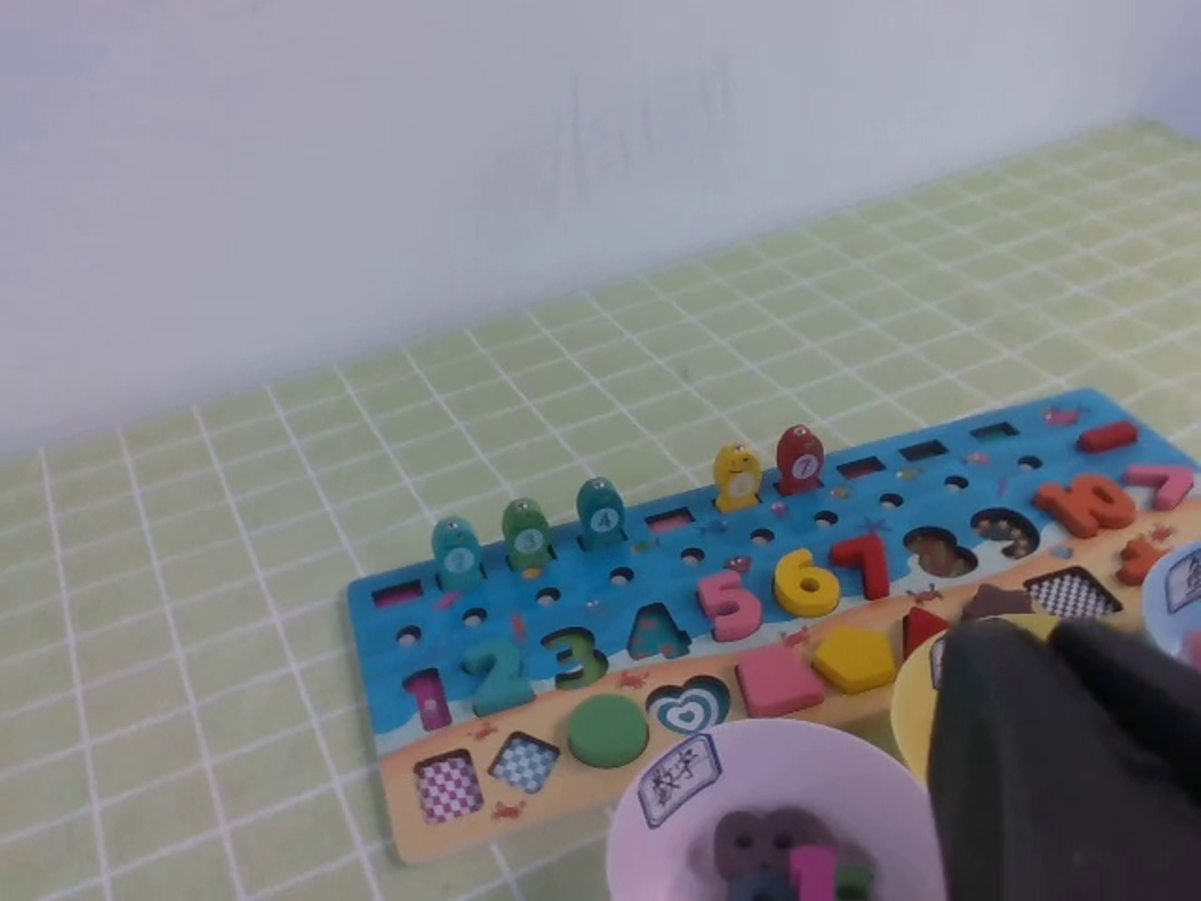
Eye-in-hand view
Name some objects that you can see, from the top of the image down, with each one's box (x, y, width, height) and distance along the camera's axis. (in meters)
wooden puzzle board: [0, 124, 1201, 777]; 0.539 m
wooden puzzle board: [349, 390, 852, 470]; 0.598 m
red number seven: [829, 533, 60, 68]; 0.564 m
yellow number six: [773, 548, 68, 70]; 0.546 m
pink number five: [698, 571, 64, 71]; 0.547 m
yellow plate: [889, 614, 171, 167]; 0.448 m
yellow pentagon block: [813, 627, 84, 68]; 0.506 m
pink square block: [736, 642, 88, 75]; 0.500 m
green circle block: [567, 695, 82, 73]; 0.488 m
pink plate: [606, 719, 340, 182]; 0.432 m

